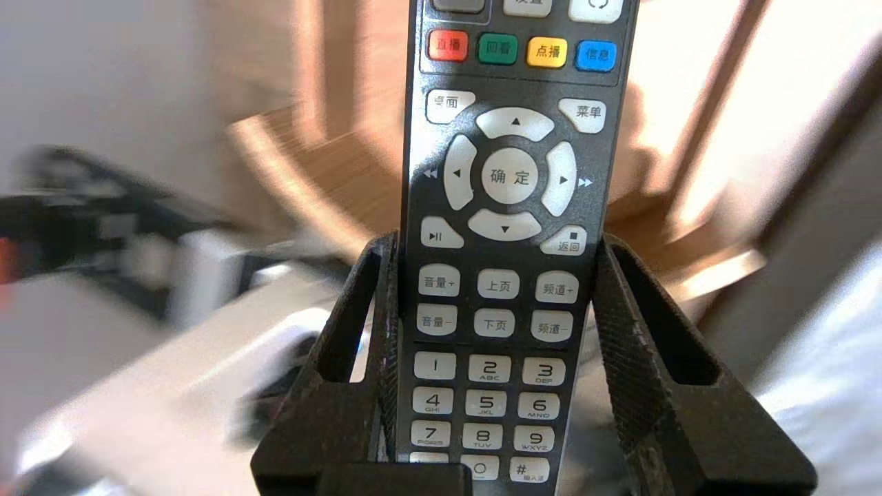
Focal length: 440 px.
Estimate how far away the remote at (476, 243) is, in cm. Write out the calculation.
Actual size ≈ 4.8 cm
Opposite edges: (401, 240), (595, 249)
Size in pixels = √((595 − 401)² + (249 − 240)²) = 194 px
Distance = focal length × actual size / size in pixels = 440 × 4.8 / 194 = 10.9 cm
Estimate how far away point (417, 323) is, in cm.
11.7
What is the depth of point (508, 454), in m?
0.124
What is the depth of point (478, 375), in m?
0.118
